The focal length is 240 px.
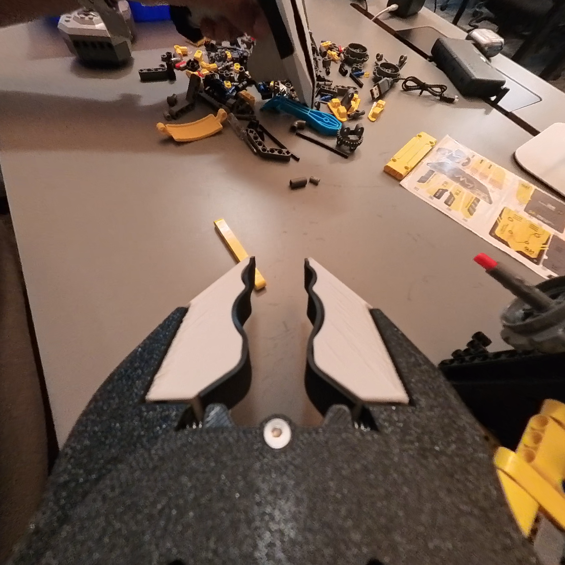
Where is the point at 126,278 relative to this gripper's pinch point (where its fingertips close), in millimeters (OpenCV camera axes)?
(-114, 12, 21)

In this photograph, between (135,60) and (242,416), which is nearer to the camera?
(242,416)

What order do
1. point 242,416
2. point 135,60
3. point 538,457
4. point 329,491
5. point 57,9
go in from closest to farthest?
point 329,491
point 538,457
point 242,416
point 57,9
point 135,60

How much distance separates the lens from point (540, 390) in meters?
0.111

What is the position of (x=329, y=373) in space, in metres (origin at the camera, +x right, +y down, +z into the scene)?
(0.014, 0.027, 0.070)

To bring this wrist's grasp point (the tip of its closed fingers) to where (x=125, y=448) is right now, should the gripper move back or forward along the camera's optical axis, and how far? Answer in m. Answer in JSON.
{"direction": "back", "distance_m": 0.100}

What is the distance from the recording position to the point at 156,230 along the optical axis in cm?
19.4

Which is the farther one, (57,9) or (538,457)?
(57,9)

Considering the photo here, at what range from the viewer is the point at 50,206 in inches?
7.56

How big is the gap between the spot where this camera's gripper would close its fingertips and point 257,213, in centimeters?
8.1

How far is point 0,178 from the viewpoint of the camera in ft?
0.923

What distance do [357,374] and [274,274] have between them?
12.8 centimetres

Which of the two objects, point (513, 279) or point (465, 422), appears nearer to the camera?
point (465, 422)

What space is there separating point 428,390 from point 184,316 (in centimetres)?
8.2

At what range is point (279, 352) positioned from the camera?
163 millimetres

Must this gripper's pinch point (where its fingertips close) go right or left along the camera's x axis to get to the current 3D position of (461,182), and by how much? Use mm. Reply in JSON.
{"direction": "right", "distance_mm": 200}

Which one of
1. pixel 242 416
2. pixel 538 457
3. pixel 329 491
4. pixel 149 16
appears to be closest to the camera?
pixel 329 491

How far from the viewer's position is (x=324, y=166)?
0.827 feet

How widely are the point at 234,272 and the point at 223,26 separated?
0.878 feet

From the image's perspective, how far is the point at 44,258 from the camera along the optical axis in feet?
0.567

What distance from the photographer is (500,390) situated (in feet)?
0.421

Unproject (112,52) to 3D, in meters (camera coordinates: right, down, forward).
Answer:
(-0.192, -0.260, 0.268)

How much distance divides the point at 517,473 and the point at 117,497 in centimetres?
12.2

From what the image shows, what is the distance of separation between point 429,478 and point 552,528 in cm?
8.2

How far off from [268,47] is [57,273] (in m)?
0.273

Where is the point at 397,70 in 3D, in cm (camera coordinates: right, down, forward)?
(16.3, -30.1, 33.7)

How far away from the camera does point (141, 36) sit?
322 millimetres
